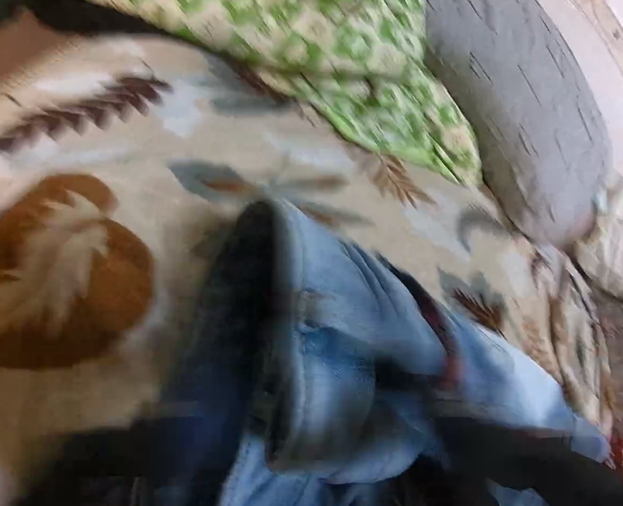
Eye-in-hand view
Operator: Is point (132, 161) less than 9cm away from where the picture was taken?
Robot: No
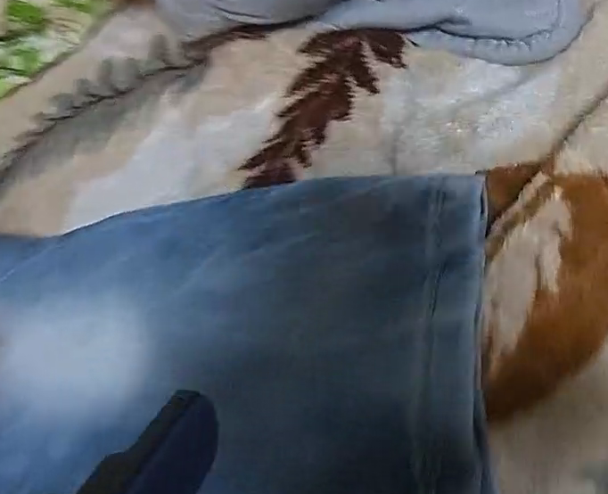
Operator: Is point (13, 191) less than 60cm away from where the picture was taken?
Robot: Yes
